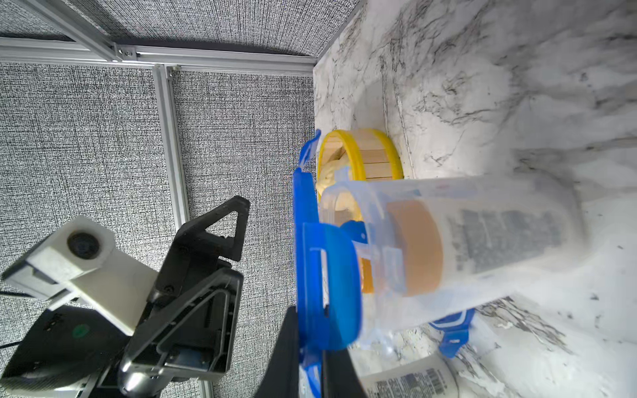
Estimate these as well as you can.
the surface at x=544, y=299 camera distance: 149 mm
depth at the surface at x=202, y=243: 212 mm
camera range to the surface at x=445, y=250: 100 mm
